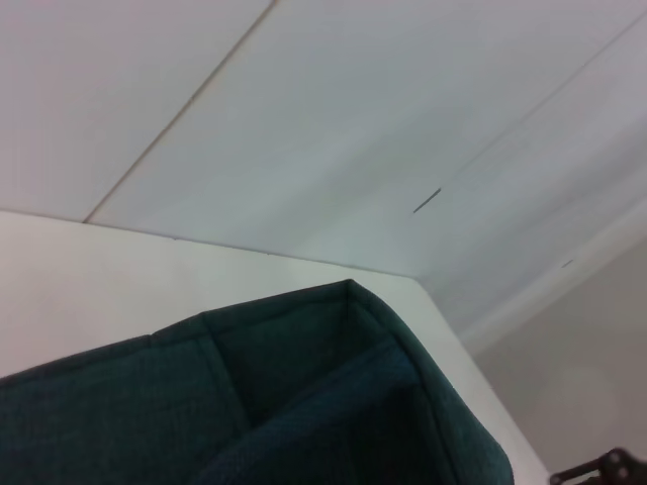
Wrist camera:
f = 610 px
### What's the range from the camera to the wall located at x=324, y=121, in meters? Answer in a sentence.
The wall located at x=324, y=121 lies at roughly 0.480 meters from the camera.

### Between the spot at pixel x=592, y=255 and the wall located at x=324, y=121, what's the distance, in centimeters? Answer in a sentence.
As the crow flies, the spot at pixel x=592, y=255 to the wall located at x=324, y=121 is 100.8 centimeters.

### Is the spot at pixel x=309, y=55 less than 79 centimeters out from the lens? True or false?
true

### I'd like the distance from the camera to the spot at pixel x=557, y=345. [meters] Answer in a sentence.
The spot at pixel x=557, y=345 lies at roughly 1.483 meters from the camera.

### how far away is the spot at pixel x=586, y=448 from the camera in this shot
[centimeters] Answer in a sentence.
The depth of the spot at pixel x=586, y=448 is 146.1 centimeters.

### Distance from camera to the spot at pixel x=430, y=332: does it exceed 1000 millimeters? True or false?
false

